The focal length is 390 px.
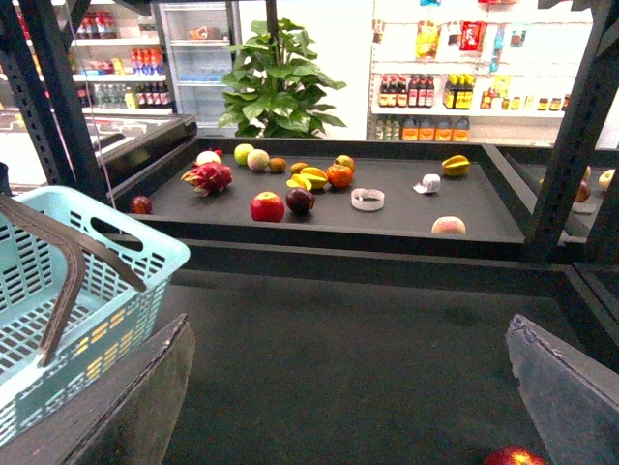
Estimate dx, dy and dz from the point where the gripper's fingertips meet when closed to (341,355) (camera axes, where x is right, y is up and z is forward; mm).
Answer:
(48, -183, 571)

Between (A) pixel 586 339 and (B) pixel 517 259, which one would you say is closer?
(A) pixel 586 339

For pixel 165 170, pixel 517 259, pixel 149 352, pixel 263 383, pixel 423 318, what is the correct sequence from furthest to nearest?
pixel 165 170
pixel 517 259
pixel 423 318
pixel 263 383
pixel 149 352

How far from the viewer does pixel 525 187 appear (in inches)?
42.71

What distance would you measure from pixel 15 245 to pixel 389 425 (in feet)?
2.066

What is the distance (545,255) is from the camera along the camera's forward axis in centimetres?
78.8

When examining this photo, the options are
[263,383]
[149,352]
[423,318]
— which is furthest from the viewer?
[423,318]

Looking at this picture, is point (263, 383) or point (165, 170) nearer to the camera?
point (263, 383)

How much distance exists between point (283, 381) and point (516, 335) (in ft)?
1.907

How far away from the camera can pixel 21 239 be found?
603mm

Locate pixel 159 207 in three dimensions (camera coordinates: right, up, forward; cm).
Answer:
(-47.7, 9.3, 121.4)

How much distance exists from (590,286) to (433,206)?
0.503 meters

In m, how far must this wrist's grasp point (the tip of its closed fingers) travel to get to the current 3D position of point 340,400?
0.549

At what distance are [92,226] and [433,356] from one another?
0.641 metres

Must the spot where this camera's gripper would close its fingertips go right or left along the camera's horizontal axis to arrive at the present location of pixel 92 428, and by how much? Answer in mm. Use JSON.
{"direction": "left", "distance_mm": 44}

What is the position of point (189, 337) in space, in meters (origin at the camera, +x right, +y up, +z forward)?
(-0.031, -0.026, 0.098)

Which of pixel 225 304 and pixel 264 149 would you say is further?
pixel 264 149

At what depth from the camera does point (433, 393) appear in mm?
600

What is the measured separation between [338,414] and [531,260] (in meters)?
0.523

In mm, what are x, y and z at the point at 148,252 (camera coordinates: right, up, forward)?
(-249, -23, 592)

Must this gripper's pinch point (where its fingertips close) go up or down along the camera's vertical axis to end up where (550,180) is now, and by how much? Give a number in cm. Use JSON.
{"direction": "up", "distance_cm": 12.8}

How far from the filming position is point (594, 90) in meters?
0.618

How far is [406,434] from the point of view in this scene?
0.547 meters

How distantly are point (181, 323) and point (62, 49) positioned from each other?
3.068 feet

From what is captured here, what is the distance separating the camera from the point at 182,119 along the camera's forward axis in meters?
1.610

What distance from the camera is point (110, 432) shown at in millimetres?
67

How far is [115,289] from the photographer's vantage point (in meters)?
0.602
